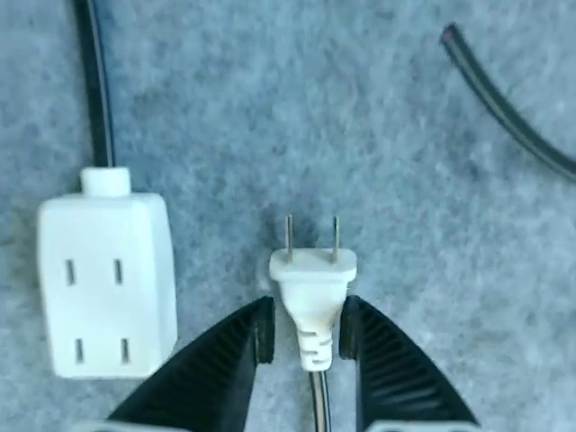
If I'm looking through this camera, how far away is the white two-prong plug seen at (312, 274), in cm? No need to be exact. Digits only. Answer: 12
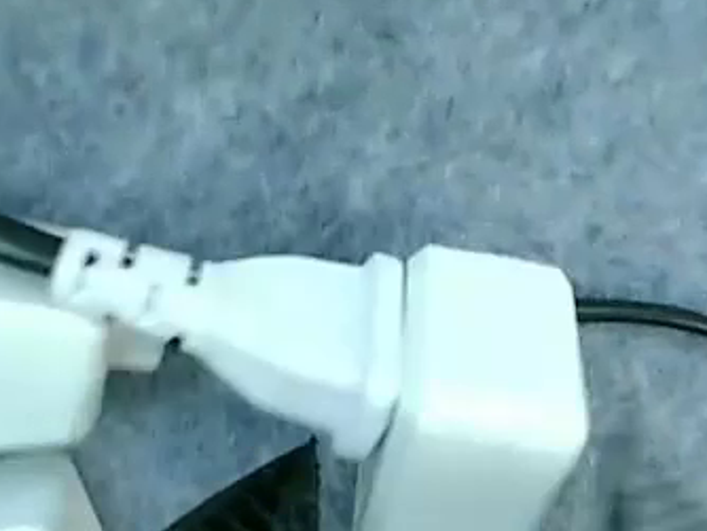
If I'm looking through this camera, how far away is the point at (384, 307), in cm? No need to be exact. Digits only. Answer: 11
